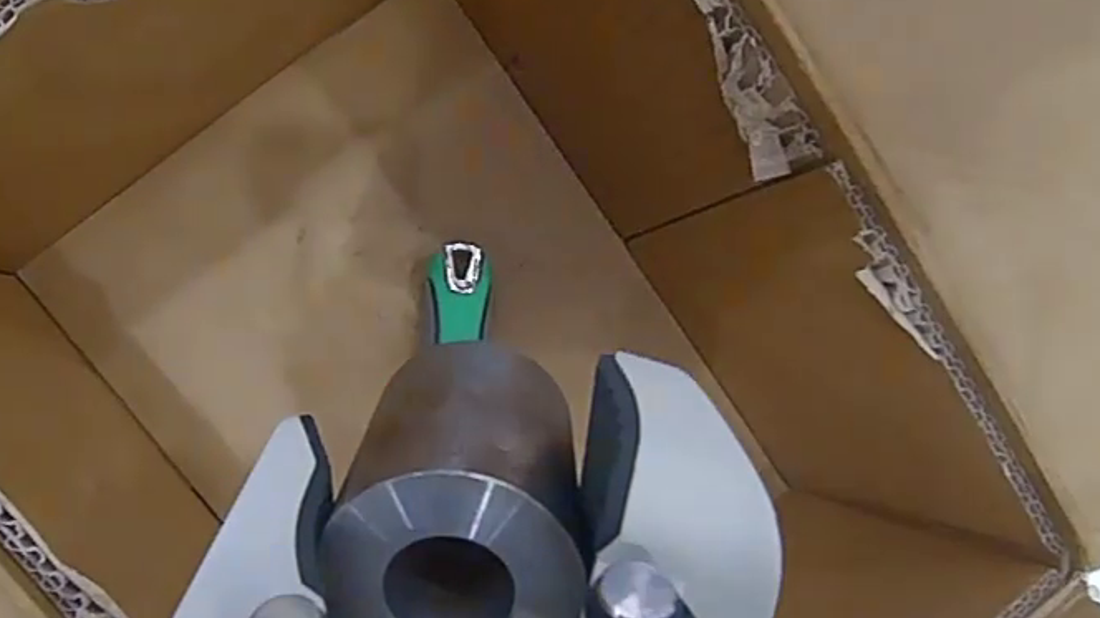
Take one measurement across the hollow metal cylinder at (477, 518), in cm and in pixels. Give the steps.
True size ≈ 3.4 cm
Edges: (323, 537), (578, 506)
Size in the image = √((578 - 323)² + (537 - 506)²) = 257 px
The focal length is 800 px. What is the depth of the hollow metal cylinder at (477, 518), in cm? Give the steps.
Depth = focal length · true size / size in the image = 800 · 3.4 / 257 = 10.6 cm
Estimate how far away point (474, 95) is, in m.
0.352
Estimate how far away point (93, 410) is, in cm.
30.2
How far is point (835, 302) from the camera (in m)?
0.252
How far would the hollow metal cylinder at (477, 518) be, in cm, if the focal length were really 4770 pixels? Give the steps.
Depth = focal length · true size / size in the image = 4770 · 3.4 / 257 = 63.1 cm
